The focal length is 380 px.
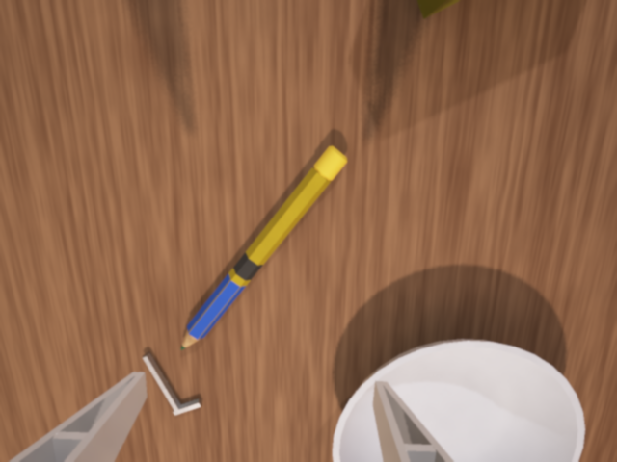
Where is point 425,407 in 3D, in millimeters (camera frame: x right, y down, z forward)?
(58, 88, 191)

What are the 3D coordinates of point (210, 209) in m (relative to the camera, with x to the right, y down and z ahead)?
(-0.042, -0.009, 0.166)

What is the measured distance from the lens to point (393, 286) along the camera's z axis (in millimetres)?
176

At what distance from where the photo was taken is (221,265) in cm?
17.3

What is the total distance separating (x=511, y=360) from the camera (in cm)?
17.0

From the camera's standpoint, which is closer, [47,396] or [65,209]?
[65,209]

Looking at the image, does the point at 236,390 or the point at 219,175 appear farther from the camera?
the point at 236,390

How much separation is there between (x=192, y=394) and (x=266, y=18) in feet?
0.57

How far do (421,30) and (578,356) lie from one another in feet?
0.55

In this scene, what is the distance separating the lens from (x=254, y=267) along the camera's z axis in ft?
0.54

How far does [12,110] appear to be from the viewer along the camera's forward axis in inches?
6.08

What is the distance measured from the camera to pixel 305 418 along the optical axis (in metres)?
0.20

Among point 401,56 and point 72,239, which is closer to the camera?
point 401,56

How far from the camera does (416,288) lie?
6.95 inches

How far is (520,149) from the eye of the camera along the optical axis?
0.520ft

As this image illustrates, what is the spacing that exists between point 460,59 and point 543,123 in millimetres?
44

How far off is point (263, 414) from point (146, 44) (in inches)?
6.98

